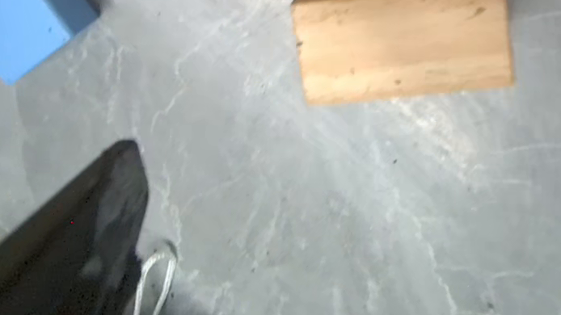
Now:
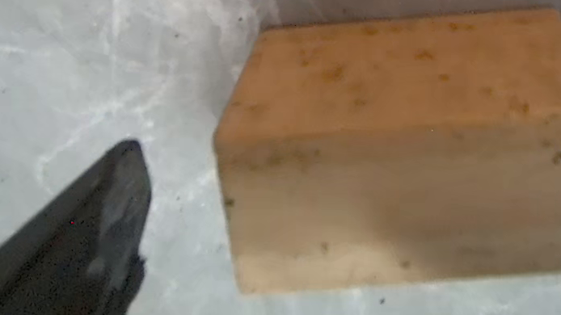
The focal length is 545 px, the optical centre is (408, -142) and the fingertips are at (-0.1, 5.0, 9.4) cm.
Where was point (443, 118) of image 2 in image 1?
out of view
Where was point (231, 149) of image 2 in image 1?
[300, 11]
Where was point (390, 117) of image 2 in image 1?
out of view
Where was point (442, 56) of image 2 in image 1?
out of view
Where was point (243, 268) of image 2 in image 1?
[307, 86]
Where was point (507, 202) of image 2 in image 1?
[452, 39]
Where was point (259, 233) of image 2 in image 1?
[316, 63]
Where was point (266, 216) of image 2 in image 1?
[319, 52]
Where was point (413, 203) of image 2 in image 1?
[400, 41]
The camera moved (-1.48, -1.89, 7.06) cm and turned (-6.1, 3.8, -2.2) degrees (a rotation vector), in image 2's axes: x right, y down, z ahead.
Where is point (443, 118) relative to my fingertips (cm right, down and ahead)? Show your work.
Match in image 1: out of view, so can't triangulate
Depth ≈ 8.2 cm
Right of the camera ≈ 0.5 cm
Down from the camera ≈ 3.7 cm
From the fingertips = (right, down, depth) - fingertips = (0.5, 3.7, 8.2) - (-0.1, 5.0, 9.4) = (0.6, -1.3, -1.2) cm
Between the fingers? maybe
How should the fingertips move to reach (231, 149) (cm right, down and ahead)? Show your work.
Match in image 1: (300, 11)
Lens distortion: small
With the camera's turn undone = (300, 11) rotated by (6.1, -3.8, 2.2) degrees = (260, -53)
Shift in y = -53 - 149 = -202 px
Pixels from centre = -53 - (-142) = 89 px
Depth = (focal length · move down - pixels from centre · move ahead) / shift = (545 · (-1.89) - 89 · 7.06) / (-202) = (-1030.05 - 628.34) / (-202) = -1658.39 / (-202) = 8.2 cm
Right of the camera ≈ -2.7 cm
Down from the camera ≈ 4.1 cm
From the fingertips = (right, down, depth) - fingertips = (-2.7, 4.1, 8.2) - (-0.1, 5.0, 9.4) = (-2.6, -0.9, -1.2) cm
Between the fingers? maybe
